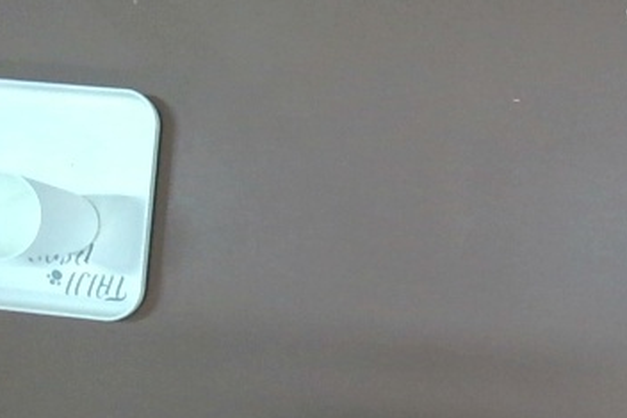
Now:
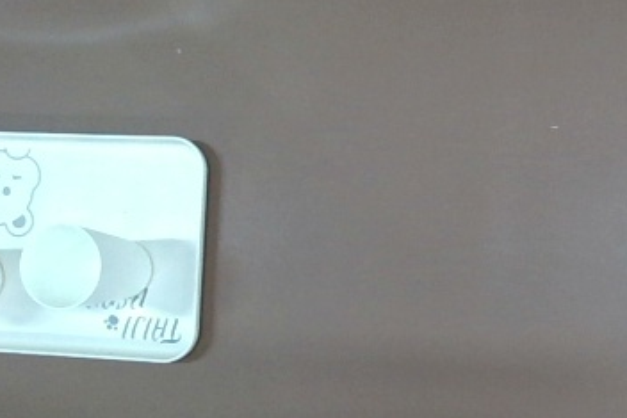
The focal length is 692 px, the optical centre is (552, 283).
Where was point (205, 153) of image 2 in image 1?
[158, 108]
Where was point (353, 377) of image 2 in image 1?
[301, 344]
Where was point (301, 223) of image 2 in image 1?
[255, 185]
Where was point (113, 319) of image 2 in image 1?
[56, 274]
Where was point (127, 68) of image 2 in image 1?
[80, 16]
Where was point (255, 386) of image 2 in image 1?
[200, 349]
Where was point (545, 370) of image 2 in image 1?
[495, 345]
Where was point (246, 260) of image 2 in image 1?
[197, 220]
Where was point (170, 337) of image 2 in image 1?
[115, 295]
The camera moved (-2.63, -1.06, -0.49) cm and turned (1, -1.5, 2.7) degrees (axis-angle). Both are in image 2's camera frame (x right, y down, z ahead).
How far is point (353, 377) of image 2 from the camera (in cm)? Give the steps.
In image 1: (301, 344)
Lens distortion: small
Corrected for the turn = (301, 344) rotated by (-1, 1.5, -2.7) degrees = (324, 367)
Shift in x = 324 - 353 = -29 px
Pixels from centre = 324 - 552 = -228 px
Depth = (focal length × move right - pixels from centre × move ahead) / shift = (692 × (-2.63) - (-228) × (-0.49)) / (-29) = (-1819.96 - 111.72) / (-29) = -1931.68 / (-29) = 66.6 cm
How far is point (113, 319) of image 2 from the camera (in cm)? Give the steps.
In image 1: (56, 274)
Lens distortion: too large to triangulate
Depth ≈ 67.9 cm
